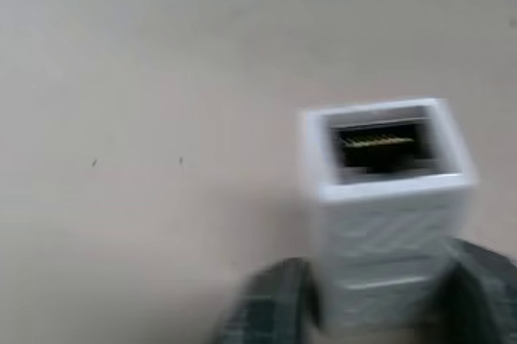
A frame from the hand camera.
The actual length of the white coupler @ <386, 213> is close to 1.5 inches.
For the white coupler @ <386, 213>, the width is 0.9 inches.
